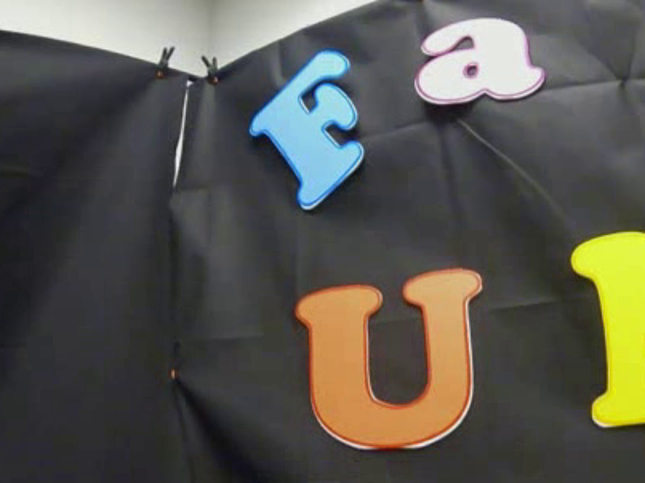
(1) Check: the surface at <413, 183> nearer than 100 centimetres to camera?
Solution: Yes.
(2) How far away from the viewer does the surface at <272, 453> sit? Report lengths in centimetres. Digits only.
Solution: 75.5
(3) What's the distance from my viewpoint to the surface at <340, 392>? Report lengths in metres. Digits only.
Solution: 0.748
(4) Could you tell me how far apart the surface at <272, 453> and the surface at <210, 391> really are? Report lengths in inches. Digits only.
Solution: 7.0
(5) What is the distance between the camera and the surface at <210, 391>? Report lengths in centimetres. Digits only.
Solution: 85.3
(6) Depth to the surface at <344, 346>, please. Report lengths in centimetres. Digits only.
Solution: 77.6
